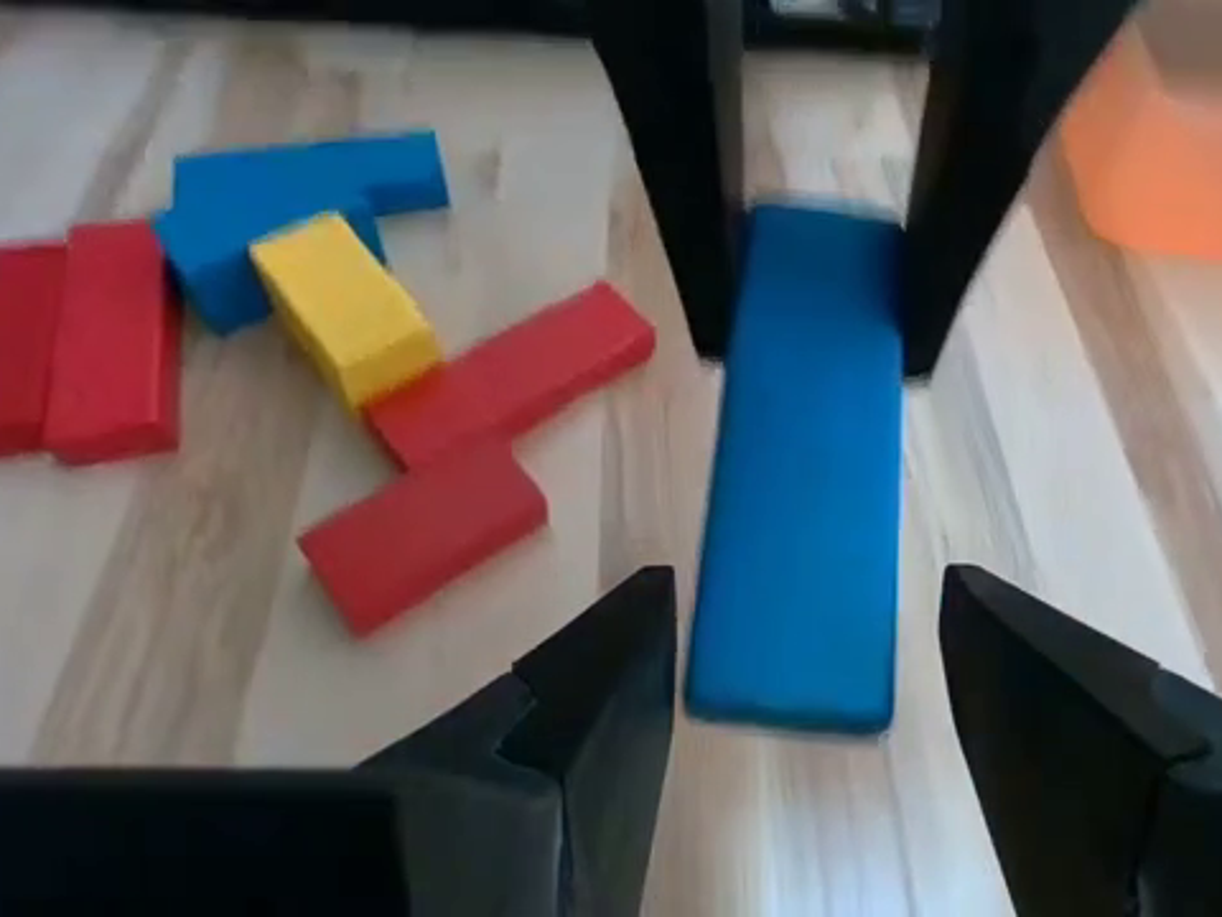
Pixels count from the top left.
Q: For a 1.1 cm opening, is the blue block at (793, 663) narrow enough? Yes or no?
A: no
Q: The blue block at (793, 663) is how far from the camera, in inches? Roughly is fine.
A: approximately 4 in
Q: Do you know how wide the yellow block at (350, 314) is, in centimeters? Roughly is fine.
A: approximately 3 cm
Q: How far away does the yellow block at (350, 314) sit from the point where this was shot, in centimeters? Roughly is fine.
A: approximately 24 cm
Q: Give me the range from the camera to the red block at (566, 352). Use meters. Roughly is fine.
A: approximately 0.26 m
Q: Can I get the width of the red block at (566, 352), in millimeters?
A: approximately 30 mm
